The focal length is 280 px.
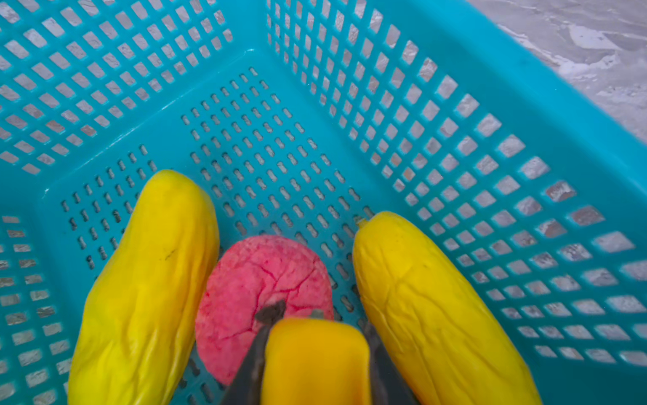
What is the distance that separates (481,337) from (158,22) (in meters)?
0.24

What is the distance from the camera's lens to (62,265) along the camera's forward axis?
0.18 meters

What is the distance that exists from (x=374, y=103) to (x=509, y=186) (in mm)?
73

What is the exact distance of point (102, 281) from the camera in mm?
134

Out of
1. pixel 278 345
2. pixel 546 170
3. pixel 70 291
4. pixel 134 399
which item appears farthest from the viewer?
pixel 70 291

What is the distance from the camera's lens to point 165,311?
13.2 cm

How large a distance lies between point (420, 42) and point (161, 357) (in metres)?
0.17

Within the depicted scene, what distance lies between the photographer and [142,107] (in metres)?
0.20

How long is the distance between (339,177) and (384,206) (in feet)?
0.12

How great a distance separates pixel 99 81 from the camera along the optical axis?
0.557 ft

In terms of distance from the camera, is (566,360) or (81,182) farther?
(81,182)

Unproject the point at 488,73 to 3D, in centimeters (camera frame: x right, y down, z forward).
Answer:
(5.7, -4.2, 9.8)

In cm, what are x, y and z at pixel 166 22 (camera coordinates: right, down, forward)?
(-10.3, -11.0, 17.4)

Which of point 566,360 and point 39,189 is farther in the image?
point 39,189

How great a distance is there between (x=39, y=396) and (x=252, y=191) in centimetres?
14.0

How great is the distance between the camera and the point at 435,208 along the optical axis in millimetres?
168

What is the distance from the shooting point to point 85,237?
187 mm

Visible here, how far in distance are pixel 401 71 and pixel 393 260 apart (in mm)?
83

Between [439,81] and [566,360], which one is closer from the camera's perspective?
[439,81]

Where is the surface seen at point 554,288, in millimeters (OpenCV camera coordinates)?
(98, 34, 128)

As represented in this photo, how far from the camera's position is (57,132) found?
0.17 m

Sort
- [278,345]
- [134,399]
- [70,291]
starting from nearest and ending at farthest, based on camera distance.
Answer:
1. [278,345]
2. [134,399]
3. [70,291]

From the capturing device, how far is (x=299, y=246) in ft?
0.45
